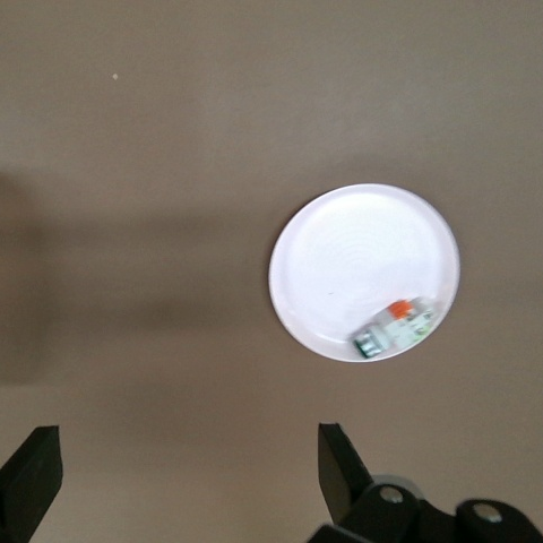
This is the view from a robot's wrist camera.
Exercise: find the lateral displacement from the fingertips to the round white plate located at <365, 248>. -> 6.4 inches right or so.
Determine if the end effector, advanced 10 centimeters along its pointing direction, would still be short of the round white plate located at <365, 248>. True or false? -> True
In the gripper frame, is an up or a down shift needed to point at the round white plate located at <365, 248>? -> Shift up.
